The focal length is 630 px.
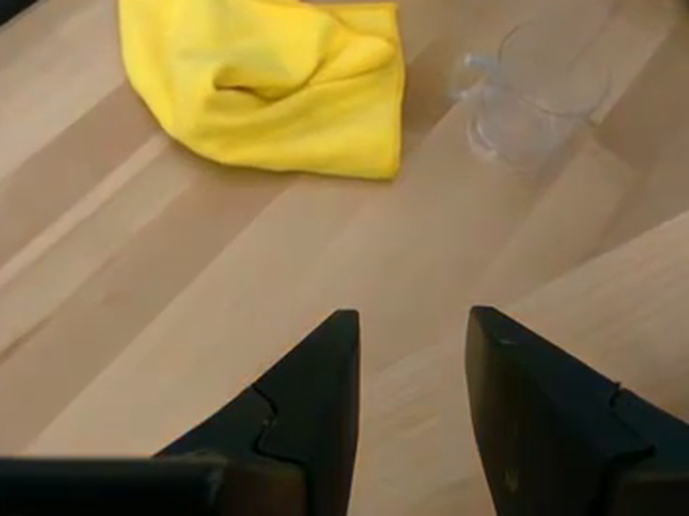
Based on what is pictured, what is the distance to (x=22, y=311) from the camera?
0.387 m

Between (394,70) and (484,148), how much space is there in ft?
0.289

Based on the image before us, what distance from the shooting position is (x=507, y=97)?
479 mm

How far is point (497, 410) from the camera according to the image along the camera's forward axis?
0.087 meters

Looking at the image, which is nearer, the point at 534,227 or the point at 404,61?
the point at 534,227

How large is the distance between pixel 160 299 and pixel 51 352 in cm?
6.9

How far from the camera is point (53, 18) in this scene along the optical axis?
0.463 meters

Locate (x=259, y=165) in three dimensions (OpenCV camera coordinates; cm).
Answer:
(-5.7, -6.2, 42.3)

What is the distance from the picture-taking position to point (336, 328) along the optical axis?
99 millimetres

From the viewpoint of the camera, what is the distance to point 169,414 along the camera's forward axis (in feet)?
1.231

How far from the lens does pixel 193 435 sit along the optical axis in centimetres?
6.5

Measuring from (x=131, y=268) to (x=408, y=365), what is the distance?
22.6cm

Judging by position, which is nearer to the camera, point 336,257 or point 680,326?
point 680,326

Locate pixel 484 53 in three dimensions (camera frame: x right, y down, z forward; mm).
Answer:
(111, -163, 492)

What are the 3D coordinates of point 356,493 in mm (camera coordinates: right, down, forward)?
(4, 85, 231)

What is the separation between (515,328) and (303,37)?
1.299ft

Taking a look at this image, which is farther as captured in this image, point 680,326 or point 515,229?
point 515,229

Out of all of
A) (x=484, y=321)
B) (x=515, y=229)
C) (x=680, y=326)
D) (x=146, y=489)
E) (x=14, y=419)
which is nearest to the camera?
(x=146, y=489)

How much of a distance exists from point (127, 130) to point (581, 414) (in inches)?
16.61

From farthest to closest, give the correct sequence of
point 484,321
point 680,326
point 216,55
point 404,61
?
1. point 404,61
2. point 216,55
3. point 680,326
4. point 484,321

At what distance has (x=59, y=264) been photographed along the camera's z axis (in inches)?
15.73

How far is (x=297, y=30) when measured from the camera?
1.487 ft
